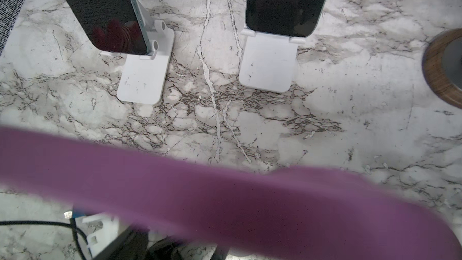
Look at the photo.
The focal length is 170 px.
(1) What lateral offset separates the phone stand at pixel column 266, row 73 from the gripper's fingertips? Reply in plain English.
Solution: Compared with the fingertips, the phone stand at pixel column 266, row 73 sits off to the side by 5.2 cm right.
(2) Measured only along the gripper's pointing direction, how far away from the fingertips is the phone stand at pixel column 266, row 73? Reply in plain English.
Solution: For the fingertips to be even with the phone stand at pixel column 266, row 73, the arm must advance 17.1 cm.
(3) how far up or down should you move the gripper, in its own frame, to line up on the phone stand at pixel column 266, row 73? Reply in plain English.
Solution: The TCP, moving up or down in the tool frame to center on the phone stand at pixel column 266, row 73, needs to go 5.3 cm up.
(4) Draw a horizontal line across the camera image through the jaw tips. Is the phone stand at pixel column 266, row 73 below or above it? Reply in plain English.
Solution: In the camera image, the phone stand at pixel column 266, row 73 is above the jaw tips.
